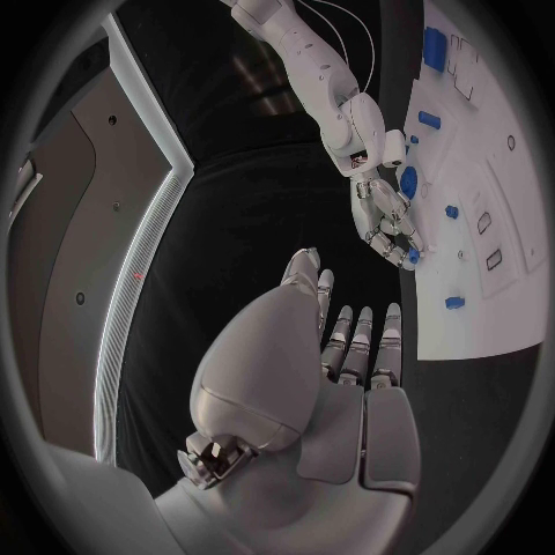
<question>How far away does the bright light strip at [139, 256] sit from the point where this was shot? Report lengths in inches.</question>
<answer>Around 35.4 inches</answer>
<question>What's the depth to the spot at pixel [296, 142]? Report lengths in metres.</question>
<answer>Around 1.017 metres</answer>
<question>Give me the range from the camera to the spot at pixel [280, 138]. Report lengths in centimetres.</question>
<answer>Around 102.9 centimetres</answer>
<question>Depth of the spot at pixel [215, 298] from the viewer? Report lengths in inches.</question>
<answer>Around 26.9 inches</answer>
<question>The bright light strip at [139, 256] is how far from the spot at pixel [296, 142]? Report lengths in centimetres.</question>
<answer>Around 135.4 centimetres</answer>
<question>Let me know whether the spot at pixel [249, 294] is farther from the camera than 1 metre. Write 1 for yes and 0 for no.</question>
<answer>0</answer>
